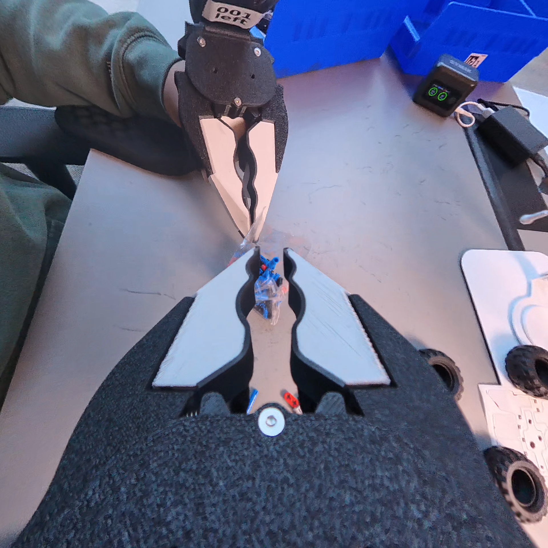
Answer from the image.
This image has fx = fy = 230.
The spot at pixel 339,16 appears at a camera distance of 0.331 metres.
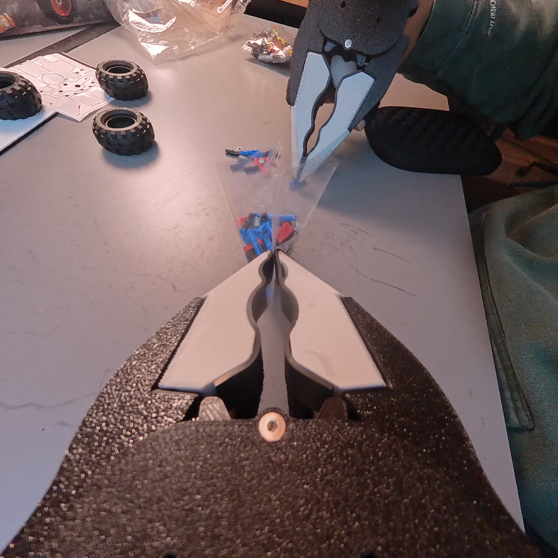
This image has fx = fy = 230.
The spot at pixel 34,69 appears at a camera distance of 0.292 metres.
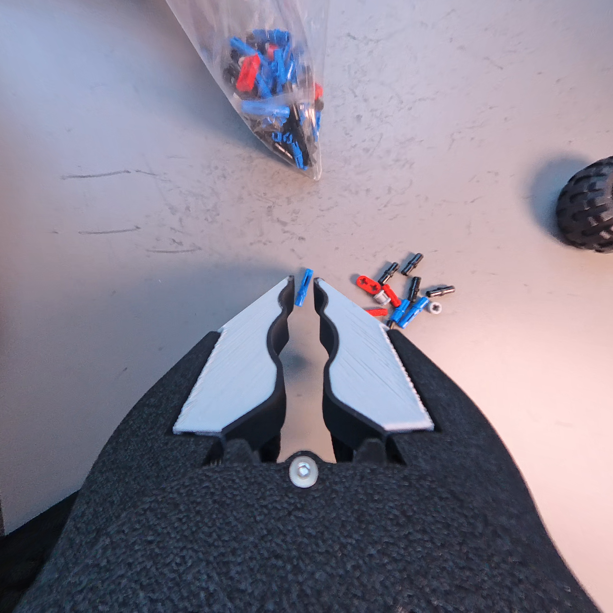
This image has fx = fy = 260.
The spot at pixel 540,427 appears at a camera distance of 0.161 metres.
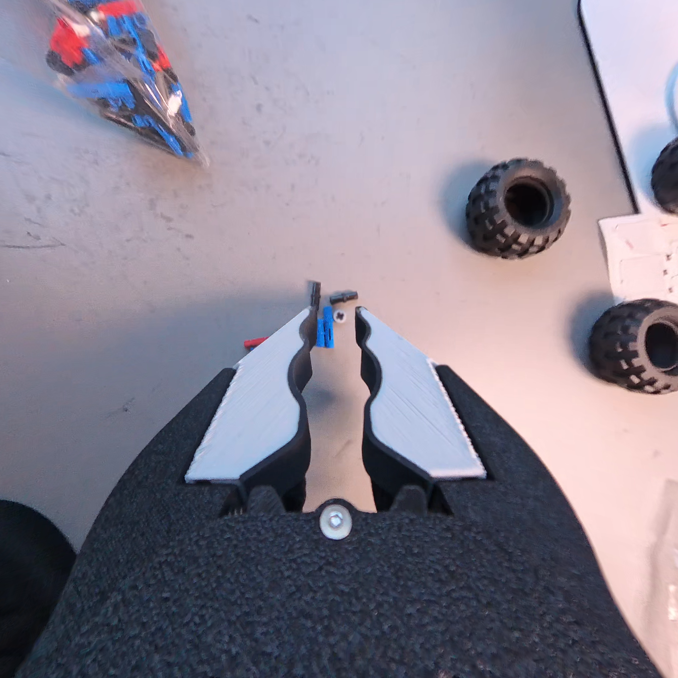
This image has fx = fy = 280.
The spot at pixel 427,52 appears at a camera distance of 0.183 metres.
